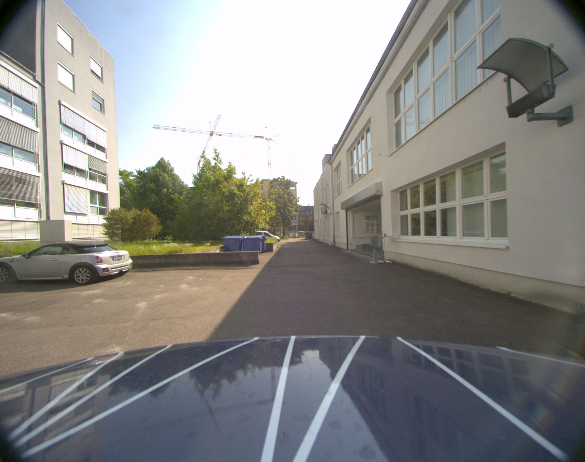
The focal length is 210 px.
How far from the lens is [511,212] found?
399 cm

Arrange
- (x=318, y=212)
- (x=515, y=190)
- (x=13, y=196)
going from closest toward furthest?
1. (x=515, y=190)
2. (x=13, y=196)
3. (x=318, y=212)

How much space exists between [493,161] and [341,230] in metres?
13.0

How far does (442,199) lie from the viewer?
639 cm

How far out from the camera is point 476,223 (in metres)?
5.47

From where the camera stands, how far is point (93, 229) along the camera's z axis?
18258mm

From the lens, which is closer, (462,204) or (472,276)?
(472,276)

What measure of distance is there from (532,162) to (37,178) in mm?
24122

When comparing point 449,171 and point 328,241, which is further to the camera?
point 328,241

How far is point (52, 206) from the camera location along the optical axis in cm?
1489

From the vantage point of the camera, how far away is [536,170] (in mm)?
3577

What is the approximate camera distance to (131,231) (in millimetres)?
17078

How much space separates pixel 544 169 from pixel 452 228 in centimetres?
309

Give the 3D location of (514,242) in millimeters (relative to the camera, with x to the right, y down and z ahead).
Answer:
(4285, 182, 3988)

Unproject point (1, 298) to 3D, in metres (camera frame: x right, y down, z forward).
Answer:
(-8.20, 1.83, 5.76)

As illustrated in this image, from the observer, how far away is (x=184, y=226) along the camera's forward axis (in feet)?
56.6

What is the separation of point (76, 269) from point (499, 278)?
451 inches

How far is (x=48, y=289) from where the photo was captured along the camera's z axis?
21.8 ft

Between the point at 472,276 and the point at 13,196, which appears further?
the point at 13,196

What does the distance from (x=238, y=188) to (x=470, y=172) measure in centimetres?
1552

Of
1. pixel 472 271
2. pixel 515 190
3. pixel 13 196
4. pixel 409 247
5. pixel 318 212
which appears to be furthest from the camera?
pixel 318 212

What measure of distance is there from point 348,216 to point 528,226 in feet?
40.5

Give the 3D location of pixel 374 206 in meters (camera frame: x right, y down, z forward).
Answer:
(4.79, -1.61, 12.13)
